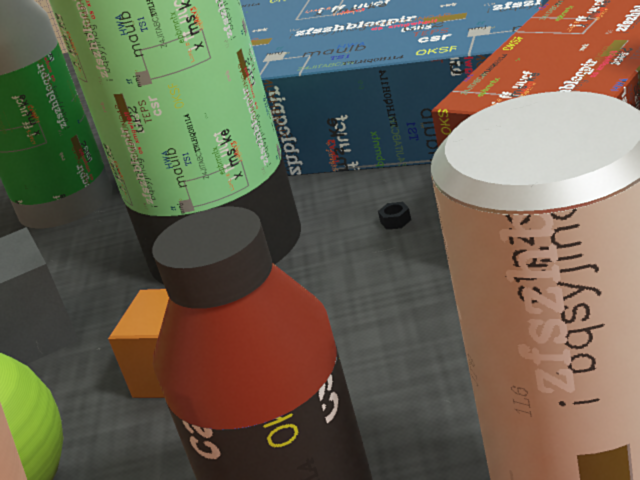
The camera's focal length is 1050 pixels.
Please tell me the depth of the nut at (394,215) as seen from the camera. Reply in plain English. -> Measured from the camera, the nut at (394,215) is 48 cm away.
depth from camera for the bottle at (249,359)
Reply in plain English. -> The camera sees the bottle at (249,359) at a depth of 28 cm.
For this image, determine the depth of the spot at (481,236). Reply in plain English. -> In camera coordinates, the spot at (481,236) has a depth of 23 cm.
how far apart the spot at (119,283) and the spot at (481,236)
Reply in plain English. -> From the spot at (119,283) to the spot at (481,236) it is 29 cm.
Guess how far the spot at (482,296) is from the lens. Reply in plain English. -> The camera sees the spot at (482,296) at a depth of 24 cm.
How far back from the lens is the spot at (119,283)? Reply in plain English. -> Along the camera's viewing axis, the spot at (119,283) is 50 cm out.
